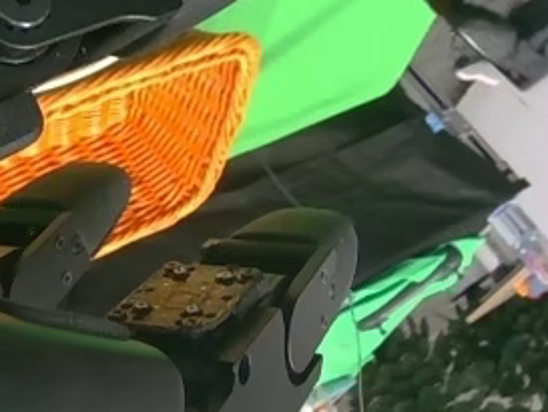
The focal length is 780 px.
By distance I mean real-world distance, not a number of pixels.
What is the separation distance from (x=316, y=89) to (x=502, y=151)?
1.876 meters

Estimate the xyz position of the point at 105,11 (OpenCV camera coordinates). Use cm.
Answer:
(-1.8, -2.1, 8.2)

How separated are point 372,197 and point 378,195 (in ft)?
0.035

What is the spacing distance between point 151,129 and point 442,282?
0.860 metres

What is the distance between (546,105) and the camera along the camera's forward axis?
2.324 metres

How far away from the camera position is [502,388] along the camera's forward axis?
3.866 metres

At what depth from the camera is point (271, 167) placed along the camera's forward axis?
1158 millimetres

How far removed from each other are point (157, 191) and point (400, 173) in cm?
69.6

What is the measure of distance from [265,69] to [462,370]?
344.5 centimetres

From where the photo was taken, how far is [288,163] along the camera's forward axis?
1.167m

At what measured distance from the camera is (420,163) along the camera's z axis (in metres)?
1.220

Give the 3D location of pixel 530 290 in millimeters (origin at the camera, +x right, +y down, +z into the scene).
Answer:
(935, 309, 2967)

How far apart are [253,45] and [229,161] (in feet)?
2.233

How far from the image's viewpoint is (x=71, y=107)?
15.58 inches

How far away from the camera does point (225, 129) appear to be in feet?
1.700

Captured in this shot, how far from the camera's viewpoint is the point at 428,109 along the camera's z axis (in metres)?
1.262

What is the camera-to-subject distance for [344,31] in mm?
678

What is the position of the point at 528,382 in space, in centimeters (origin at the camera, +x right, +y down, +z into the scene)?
(121.4, 84.9, 388.6)
